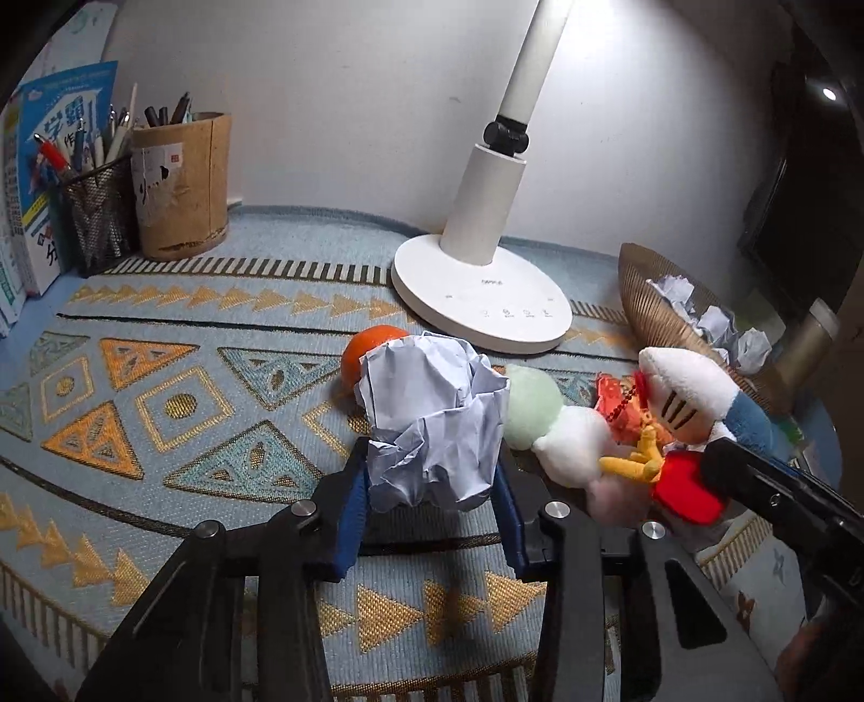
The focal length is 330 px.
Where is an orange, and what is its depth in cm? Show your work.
Location: (358, 344)
Edge pixels: (341, 374), (391, 325)
Size in pixels = √((391 − 341)² + (374 − 325)²) = 70 px
Actual size ≈ 3.3 cm
Depth = focal length × actual size ÷ size in pixels = 330 × 3.3 ÷ 70 = 15.6 cm
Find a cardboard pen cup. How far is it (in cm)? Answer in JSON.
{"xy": [178, 162], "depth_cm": 16.2}
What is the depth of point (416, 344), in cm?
9.9
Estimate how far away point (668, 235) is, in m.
0.360
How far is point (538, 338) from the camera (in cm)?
22.3
